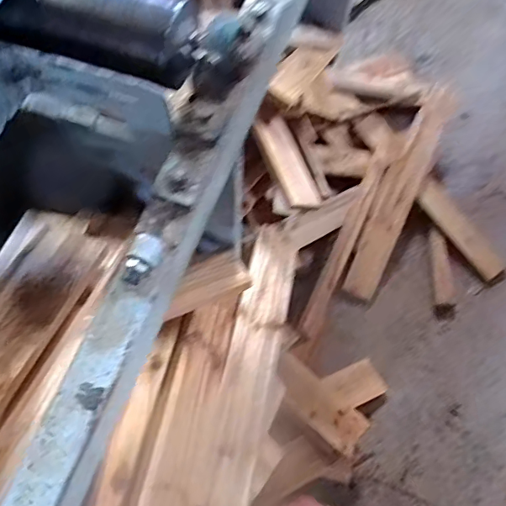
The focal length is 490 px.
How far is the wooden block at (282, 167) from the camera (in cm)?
91.4
